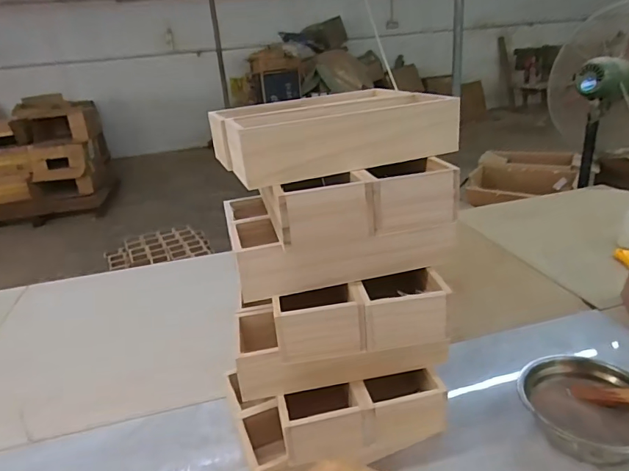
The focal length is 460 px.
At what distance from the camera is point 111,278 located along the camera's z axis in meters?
1.203

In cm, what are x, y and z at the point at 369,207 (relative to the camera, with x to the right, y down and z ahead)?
(5.9, -3.0, 49.2)

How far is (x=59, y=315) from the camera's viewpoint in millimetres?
1104

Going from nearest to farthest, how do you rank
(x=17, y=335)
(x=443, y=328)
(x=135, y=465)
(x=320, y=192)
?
(x=320, y=192) < (x=443, y=328) < (x=135, y=465) < (x=17, y=335)

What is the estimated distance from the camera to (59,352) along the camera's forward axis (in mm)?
1008

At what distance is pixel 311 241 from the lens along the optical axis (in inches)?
19.61

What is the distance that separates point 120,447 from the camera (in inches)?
26.96

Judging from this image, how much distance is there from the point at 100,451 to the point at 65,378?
301 millimetres

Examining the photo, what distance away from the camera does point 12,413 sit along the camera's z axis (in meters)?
0.801

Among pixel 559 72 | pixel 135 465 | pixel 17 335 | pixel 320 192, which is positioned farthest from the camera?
pixel 559 72

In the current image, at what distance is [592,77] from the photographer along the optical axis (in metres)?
1.679

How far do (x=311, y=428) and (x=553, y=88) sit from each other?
6.927 feet

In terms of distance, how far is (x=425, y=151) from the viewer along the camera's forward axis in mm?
587

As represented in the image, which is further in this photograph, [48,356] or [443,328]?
[48,356]

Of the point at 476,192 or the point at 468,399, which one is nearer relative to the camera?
the point at 468,399

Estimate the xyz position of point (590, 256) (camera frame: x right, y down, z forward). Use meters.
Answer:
(0.636, 0.048, 1.050)

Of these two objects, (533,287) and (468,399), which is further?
(533,287)

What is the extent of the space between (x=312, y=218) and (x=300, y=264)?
59 millimetres

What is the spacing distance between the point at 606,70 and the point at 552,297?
1117 millimetres

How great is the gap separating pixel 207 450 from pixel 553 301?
74.6 cm

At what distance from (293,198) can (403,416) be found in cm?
29.7

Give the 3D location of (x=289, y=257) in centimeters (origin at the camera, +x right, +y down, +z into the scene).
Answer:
(-2.7, 2.4, 50.3)

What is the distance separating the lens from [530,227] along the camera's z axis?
1.189m
